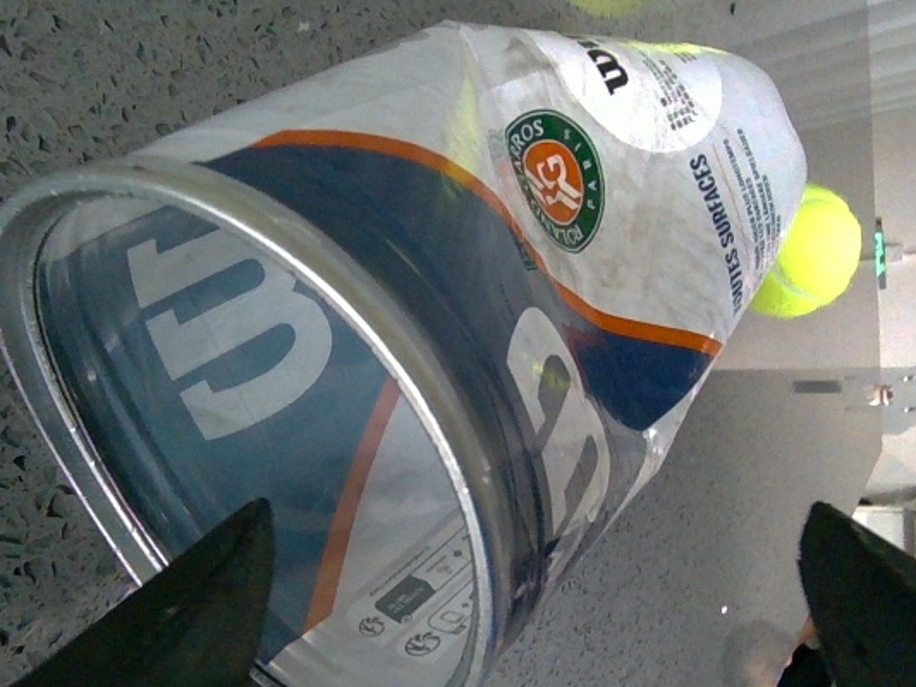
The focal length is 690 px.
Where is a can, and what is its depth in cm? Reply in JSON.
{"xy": [416, 299], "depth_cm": 7.2}
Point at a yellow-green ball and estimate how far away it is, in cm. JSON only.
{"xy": [813, 272], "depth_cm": 33.0}
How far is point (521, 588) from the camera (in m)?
0.077
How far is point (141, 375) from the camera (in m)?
0.112
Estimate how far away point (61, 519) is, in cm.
10.5
